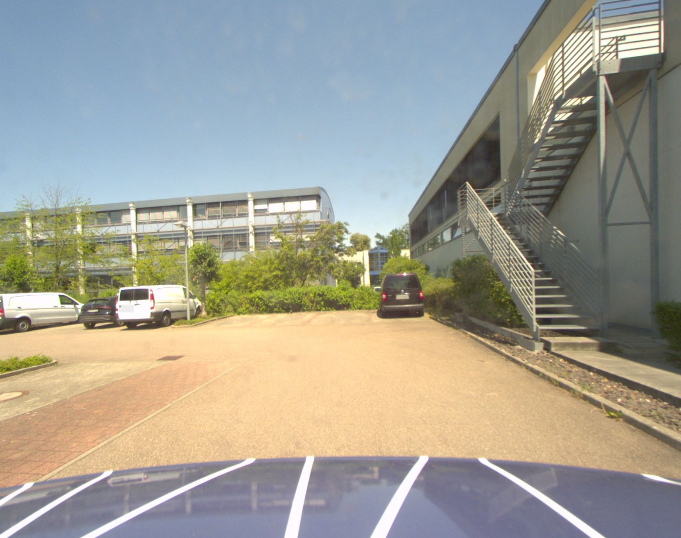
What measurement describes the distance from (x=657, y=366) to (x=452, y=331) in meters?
5.14

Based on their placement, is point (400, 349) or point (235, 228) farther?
point (235, 228)

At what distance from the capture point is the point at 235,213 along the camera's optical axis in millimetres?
36952

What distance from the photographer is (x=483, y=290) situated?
9154 mm

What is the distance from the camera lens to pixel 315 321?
14.9m

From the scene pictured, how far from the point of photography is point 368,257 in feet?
218

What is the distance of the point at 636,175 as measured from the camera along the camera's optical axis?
6.73 m

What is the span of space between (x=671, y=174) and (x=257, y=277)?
648 inches

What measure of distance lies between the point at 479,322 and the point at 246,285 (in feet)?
44.6

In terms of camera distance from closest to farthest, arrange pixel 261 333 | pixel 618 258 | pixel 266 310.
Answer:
1. pixel 618 258
2. pixel 261 333
3. pixel 266 310

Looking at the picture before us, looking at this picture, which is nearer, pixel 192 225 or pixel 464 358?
pixel 464 358

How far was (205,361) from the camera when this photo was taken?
793 centimetres

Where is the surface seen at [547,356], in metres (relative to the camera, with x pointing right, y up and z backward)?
(3.60, -1.56, -6.21)

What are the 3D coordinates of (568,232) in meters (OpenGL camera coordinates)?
(5.99, 0.93, -9.63)

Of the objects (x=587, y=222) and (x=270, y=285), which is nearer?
(x=587, y=222)

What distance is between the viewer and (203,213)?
36.3m

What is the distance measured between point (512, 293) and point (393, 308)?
251 inches

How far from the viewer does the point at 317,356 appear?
8082 mm

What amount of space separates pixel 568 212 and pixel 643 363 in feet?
15.9

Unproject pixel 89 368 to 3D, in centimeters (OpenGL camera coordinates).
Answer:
(-618, -245, -759)

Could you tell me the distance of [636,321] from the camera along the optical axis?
7300 millimetres

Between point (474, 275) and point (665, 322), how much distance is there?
4680mm

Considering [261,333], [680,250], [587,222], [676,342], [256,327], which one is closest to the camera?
[676,342]
